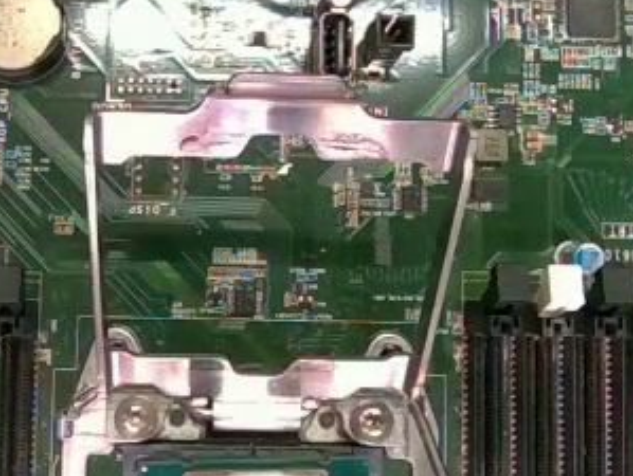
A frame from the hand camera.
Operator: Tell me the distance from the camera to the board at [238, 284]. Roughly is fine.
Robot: The camera is 7 in from the board at [238, 284].
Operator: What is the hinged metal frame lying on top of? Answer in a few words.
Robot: a green circuit board
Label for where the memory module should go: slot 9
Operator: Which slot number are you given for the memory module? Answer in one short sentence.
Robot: The memory module should go in slot 9.
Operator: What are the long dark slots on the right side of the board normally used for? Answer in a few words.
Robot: holding memory modules
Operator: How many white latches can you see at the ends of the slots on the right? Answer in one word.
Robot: One
